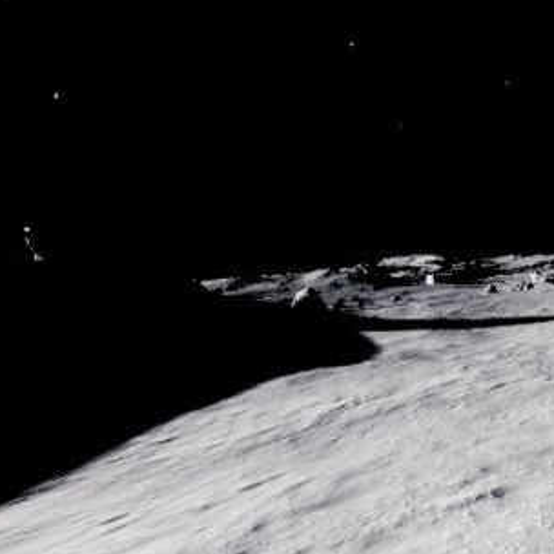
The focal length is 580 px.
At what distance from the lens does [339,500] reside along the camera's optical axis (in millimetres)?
10255

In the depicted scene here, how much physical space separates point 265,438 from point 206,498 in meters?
5.73

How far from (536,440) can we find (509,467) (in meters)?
1.76

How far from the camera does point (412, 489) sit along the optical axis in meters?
9.77

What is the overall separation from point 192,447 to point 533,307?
3858 cm

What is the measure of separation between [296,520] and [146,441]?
14.0 meters

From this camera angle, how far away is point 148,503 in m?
13.9

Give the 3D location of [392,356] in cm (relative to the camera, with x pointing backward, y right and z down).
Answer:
(-3799, 759, 552)

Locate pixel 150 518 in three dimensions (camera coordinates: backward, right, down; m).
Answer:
(-12.45, -2.88, 5.54)

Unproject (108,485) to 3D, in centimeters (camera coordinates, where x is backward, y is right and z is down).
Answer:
(-1713, -523, 655)

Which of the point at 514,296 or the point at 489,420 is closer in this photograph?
the point at 489,420

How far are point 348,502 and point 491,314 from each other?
44.0 meters

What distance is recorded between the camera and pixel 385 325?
5587 cm

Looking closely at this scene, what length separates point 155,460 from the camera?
19.2m

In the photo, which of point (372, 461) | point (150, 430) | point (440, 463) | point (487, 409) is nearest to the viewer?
point (440, 463)

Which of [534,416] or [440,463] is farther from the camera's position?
[534,416]

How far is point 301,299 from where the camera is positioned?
76.3m

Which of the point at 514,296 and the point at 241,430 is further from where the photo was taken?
the point at 514,296

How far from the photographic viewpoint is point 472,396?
1775cm

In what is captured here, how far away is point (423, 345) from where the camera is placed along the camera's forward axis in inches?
1663

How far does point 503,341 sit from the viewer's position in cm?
3699

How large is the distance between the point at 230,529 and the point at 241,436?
983cm

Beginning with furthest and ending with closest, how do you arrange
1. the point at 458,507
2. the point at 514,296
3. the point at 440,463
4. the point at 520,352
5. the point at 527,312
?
the point at 514,296
the point at 527,312
the point at 520,352
the point at 440,463
the point at 458,507
